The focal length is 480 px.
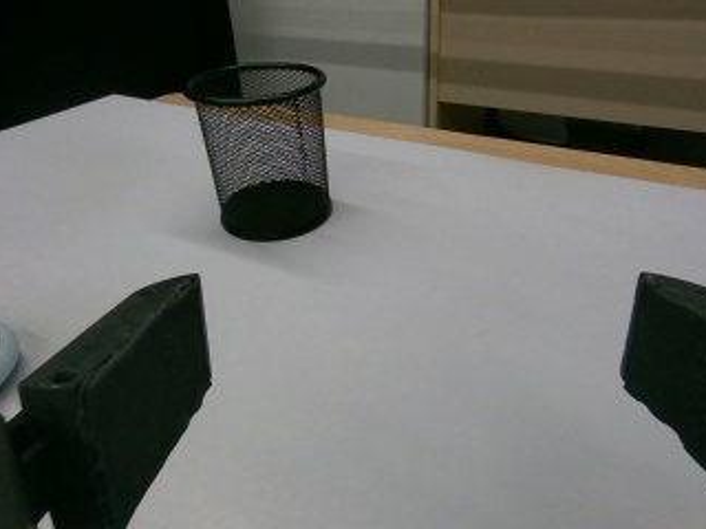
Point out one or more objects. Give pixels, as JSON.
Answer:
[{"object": "mesh cup", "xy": [268, 150]}]

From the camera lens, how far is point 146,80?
154.4 centimetres

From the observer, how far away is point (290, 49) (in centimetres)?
163.7

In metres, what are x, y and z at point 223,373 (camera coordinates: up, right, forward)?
(-0.053, -0.062, 0.236)

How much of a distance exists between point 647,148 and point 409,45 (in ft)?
2.834

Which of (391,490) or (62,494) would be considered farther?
(391,490)

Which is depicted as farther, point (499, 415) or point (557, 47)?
point (557, 47)

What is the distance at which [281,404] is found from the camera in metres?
0.217

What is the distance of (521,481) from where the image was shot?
7.05 inches

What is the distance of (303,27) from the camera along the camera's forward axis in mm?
1568

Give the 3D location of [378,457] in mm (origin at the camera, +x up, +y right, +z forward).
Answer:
(-78, 11, 192)

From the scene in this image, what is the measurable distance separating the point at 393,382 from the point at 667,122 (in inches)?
53.13

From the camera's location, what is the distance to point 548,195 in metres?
0.361

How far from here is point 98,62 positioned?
1.415 metres

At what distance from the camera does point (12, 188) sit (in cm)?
43.1

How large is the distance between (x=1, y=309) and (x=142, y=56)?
4.810 feet

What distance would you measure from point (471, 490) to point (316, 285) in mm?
148

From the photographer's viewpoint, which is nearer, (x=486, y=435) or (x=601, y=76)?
(x=486, y=435)
